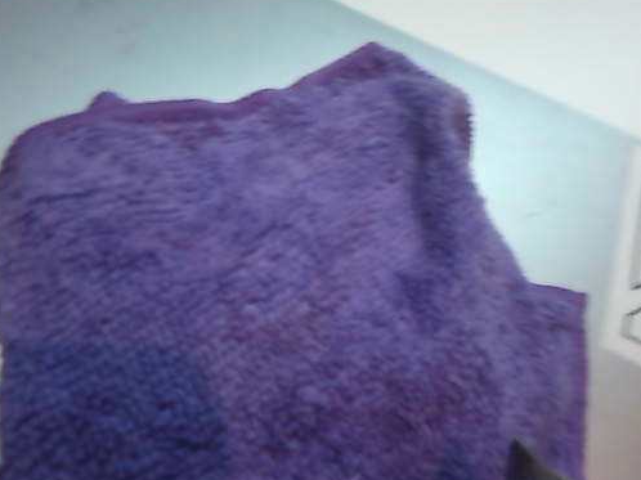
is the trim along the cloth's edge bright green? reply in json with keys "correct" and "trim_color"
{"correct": false, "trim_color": "purple"}
How much more distant from the viewpoint is the spot at pixel x=1, y=104 than the rag at x=268, y=333? I need it in centimetres. Number only.
6.8
How far is the spot at pixel x=131, y=465 from where the picture was taken? I need it in centimetres. Number only.
9.2
Distance of the spot at pixel x=391, y=17 from the lens? I need it in centimetres. Number only.
22.9
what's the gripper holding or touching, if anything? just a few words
can't tell for sure
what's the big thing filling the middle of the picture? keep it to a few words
a fuzzy purple cloth
The spot at x=116, y=23 or the spot at pixel x=143, y=252, farther from camera?
spot at x=116, y=23
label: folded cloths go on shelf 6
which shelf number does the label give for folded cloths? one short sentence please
the label says shelf 6.
